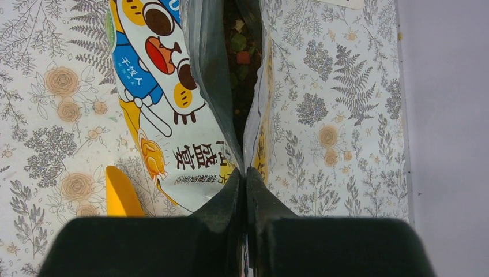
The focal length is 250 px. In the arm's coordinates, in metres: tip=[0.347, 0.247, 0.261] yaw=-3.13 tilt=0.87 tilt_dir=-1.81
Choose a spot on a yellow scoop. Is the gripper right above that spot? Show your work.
Yellow scoop: at (123, 202)
Going straight down, the gripper lands at: (223, 159)
Offset right in the image ≈ -0.106 m
Offset up in the image ≈ -0.065 m
Image right, in the arm's axes = (cos(yaw), sin(yaw)) = (cos(-3.13), sin(-3.13)) = (-1.000, -0.012)
Image up, in the arm's axes = (-sin(yaw), cos(yaw)) = (0.012, -1.000)
Move = offset right × image right + offset up × image up = -0.106 × (-1.000, -0.012) + (-0.065) × (0.012, -1.000) = (0.105, 0.066) m
New position = tip + move = (0.347, 0.247) + (0.105, 0.066) = (0.452, 0.313) m
Distance to move = √(0.105² + 0.066²) = 0.124 m
Lined up (within 0.02 m)? 0.124 ≥ 0.02, so no
